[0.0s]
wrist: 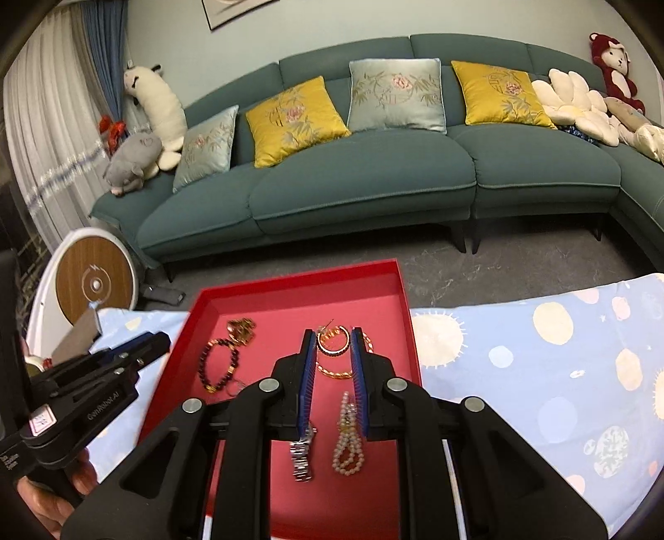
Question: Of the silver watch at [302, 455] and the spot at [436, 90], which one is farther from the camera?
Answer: The spot at [436, 90] is deeper.

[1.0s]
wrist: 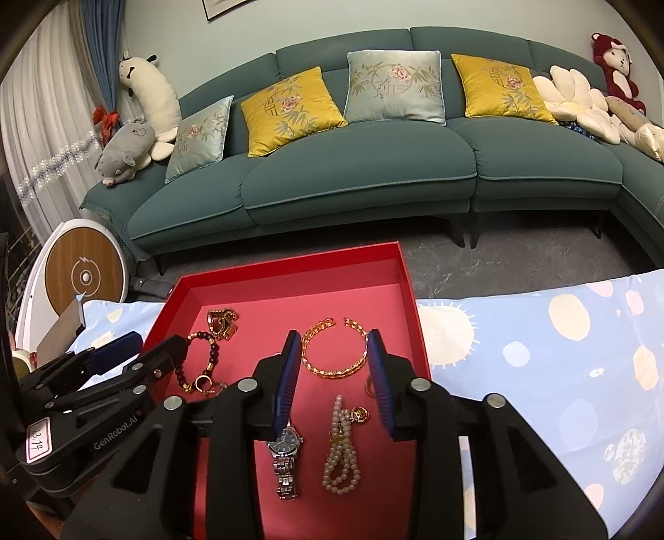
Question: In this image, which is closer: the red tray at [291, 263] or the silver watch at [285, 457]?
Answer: The silver watch is nearer.

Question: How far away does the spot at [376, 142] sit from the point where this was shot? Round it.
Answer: Estimated at 27 inches.

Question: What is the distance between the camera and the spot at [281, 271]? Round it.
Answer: Approximately 9 inches.

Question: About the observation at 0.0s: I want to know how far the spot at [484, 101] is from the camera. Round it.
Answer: Around 29 inches.

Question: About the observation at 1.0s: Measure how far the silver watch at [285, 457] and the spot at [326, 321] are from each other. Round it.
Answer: Approximately 5 inches.

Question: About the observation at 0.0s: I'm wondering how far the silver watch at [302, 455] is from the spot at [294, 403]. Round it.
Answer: roughly 5 inches

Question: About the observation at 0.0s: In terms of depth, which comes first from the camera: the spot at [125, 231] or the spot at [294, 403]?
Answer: The spot at [294, 403] is the nearer one.

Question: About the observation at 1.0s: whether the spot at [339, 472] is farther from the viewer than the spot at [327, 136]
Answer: No.

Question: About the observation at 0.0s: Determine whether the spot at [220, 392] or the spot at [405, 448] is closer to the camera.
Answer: The spot at [405, 448], I think.

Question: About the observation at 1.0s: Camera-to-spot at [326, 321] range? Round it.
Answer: Estimated at 9 inches.

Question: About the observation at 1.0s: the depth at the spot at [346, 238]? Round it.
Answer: 40 inches.

